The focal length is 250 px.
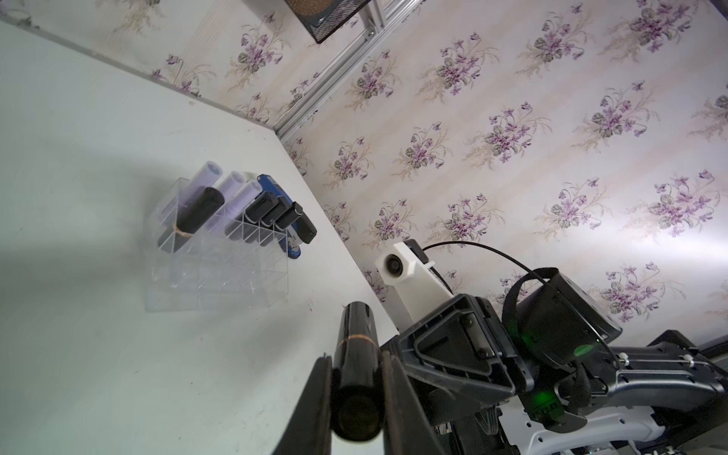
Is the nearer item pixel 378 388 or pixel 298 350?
pixel 378 388

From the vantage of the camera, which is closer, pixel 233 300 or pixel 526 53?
pixel 233 300

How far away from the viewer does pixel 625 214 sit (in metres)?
0.603

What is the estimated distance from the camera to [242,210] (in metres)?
0.299

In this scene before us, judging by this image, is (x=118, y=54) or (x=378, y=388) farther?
(x=118, y=54)

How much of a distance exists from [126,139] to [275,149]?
36.0cm

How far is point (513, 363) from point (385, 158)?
24.65 inches

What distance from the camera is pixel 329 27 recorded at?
493 millimetres

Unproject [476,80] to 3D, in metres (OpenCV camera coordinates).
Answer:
(0.306, -0.351, 0.666)

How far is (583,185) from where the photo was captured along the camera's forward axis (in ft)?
2.041

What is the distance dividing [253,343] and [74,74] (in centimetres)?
36.8

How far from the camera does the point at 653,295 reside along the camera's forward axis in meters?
0.599

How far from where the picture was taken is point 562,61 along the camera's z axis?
24.20 inches

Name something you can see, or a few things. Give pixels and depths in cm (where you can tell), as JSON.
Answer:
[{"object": "glossy black lipstick", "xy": [356, 347], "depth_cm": 9.7}, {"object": "clear organizer", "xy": [221, 286]}]

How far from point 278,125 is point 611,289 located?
0.983m

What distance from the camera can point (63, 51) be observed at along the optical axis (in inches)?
12.12

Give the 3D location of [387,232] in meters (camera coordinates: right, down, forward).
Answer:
(0.083, 0.023, 0.758)

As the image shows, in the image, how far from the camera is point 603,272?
62.3 centimetres
